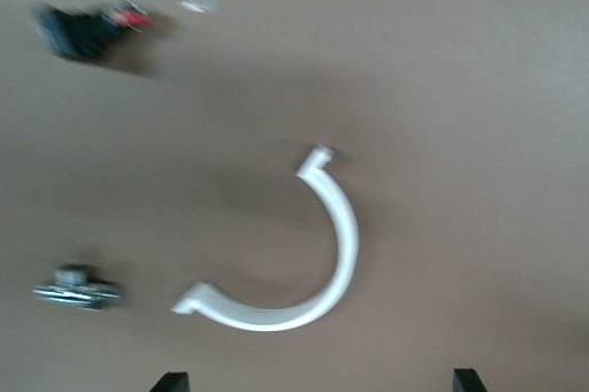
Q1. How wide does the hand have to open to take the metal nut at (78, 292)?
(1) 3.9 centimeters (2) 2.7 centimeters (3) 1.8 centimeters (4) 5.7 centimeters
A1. (1) 3.9 centimeters

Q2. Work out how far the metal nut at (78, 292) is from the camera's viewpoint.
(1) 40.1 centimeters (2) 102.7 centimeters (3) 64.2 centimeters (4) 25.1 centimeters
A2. (1) 40.1 centimeters

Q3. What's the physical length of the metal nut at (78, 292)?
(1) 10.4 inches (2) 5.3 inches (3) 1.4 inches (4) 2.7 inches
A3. (4) 2.7 inches

